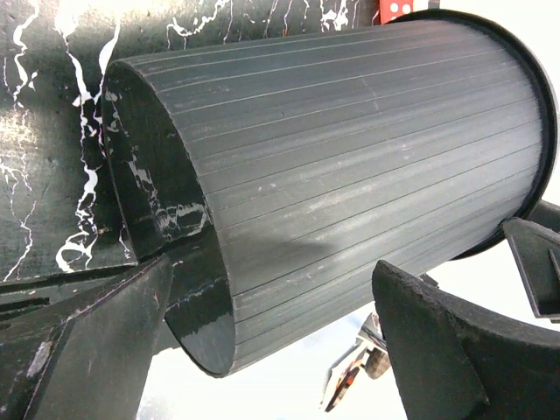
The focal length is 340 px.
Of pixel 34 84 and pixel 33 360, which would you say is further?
pixel 34 84

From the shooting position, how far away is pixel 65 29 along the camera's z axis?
8.07 inches

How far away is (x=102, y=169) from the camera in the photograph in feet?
0.846

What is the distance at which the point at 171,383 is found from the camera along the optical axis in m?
0.437

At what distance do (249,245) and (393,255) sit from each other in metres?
0.081

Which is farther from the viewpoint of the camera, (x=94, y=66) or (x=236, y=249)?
(x=94, y=66)

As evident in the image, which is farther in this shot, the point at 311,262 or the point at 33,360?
the point at 311,262

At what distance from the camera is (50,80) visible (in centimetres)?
21.1

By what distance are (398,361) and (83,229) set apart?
248mm

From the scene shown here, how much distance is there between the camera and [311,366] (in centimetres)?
77.9

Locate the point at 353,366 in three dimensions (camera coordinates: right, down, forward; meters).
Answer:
(0.215, 0.412, 0.913)

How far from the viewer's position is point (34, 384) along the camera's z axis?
0.214ft

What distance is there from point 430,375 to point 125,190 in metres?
0.229

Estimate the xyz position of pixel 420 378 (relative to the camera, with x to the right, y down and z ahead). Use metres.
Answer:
(0.043, 0.048, 0.099)

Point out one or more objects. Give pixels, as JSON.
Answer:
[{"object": "large container", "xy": [350, 167]}, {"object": "red perforated scrap", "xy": [391, 10]}]

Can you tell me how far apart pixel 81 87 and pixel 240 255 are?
7.12 inches

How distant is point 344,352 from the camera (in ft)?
2.903

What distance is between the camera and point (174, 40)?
0.253 meters
